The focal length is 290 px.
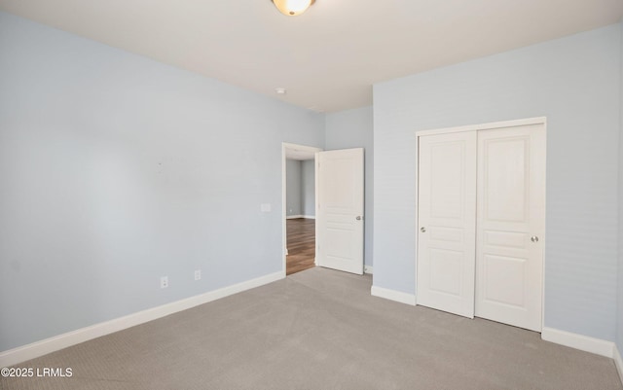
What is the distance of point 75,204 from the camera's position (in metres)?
2.64

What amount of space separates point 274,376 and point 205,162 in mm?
2532

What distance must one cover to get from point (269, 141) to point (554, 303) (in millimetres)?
3865

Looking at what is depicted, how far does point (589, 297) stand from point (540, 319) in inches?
19.3

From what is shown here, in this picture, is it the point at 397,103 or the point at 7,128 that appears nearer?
the point at 7,128

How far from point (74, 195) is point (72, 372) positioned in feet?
4.80

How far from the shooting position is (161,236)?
3.23m

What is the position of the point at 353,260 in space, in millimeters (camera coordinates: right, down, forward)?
(723, 1113, 4930)

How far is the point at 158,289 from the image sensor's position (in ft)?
10.5

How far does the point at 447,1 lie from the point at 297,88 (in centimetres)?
219

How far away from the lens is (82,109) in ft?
8.82

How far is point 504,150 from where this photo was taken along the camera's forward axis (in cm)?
304

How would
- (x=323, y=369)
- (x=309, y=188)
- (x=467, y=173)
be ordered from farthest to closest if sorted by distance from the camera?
(x=309, y=188) → (x=467, y=173) → (x=323, y=369)

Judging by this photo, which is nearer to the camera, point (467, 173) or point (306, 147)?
point (467, 173)

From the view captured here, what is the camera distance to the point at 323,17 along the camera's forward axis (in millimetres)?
2312

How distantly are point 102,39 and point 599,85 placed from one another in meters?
4.49

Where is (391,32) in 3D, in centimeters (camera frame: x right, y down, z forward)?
(71, -144, 256)

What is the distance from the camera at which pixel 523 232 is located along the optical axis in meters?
2.96

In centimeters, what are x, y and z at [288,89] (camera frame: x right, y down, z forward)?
(-32, -148, 407)

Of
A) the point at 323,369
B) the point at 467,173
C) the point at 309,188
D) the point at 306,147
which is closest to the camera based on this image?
the point at 323,369

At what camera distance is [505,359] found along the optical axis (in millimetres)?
2430

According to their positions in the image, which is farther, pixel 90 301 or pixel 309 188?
pixel 309 188

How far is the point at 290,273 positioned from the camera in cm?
487
